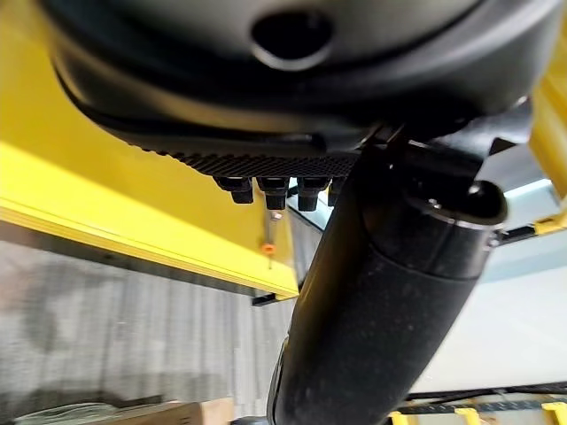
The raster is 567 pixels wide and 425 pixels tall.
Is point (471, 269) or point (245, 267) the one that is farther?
point (245, 267)

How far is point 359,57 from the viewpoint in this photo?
5.1cm

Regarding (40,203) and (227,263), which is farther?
(227,263)

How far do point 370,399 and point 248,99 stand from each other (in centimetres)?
9.3

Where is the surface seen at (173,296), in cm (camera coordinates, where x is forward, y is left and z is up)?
(72.5, 32.7, -19.4)

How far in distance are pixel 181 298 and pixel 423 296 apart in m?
0.78

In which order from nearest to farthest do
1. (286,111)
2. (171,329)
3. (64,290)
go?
(286,111) < (64,290) < (171,329)

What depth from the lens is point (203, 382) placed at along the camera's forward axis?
725mm

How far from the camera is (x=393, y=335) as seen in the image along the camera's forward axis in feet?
0.23

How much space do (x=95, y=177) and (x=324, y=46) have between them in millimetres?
520

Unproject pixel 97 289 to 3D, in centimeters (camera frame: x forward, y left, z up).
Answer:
(57.2, 41.9, -13.9)

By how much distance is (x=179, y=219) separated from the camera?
56.8cm

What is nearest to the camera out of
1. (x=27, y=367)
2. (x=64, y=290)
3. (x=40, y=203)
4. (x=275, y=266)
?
(x=40, y=203)

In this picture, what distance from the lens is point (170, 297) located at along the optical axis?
71.5cm

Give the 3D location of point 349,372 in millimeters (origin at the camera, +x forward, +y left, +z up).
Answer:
(80, -17, -44)

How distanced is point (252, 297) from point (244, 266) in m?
0.31

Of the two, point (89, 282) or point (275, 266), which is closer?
point (89, 282)

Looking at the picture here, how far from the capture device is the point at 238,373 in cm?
83.7

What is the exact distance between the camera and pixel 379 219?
0.06m

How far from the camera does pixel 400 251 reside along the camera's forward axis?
0.06m

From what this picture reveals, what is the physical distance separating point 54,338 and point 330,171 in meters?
0.62

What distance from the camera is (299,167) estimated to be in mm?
112

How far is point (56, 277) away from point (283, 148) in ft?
2.13
